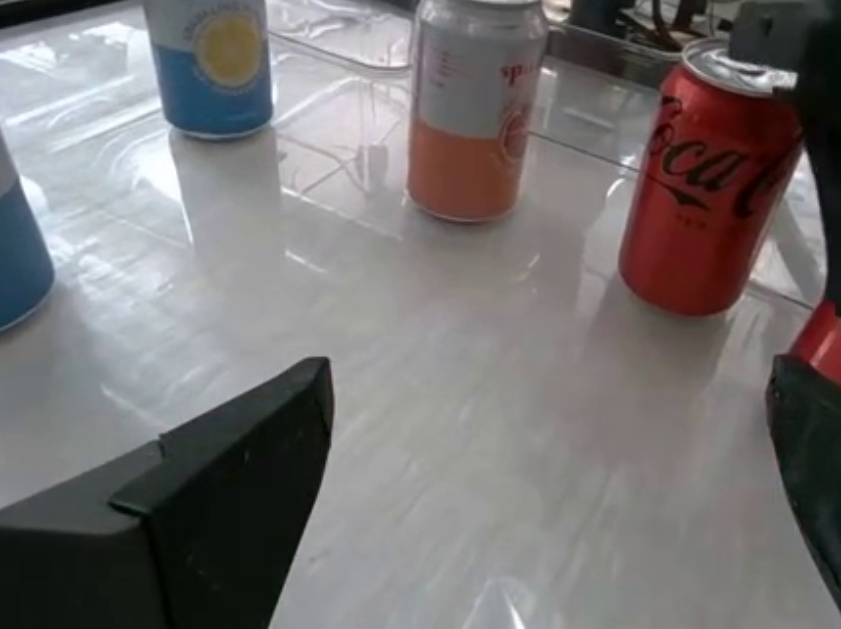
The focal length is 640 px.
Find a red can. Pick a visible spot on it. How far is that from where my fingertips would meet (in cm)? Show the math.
Where the fingertips would meet: at (554, 393), depth ≈ 11.0 cm
Red can: at (706, 179), depth ≈ 27.0 cm
Ahead = object depth - fingertip depth = 27.0 - 11.0 = 16.0 cm
Right of the fingertips ≈ 8.0 cm
Down from the fingertips ≈ -6.3 cm
Distance = √(ahead² + right² + down²) = √(16.0² + 8.0² + (-6.3)²) = 19.0 cm
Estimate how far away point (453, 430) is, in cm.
26.0
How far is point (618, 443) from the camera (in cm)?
26.5
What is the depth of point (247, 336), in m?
0.284
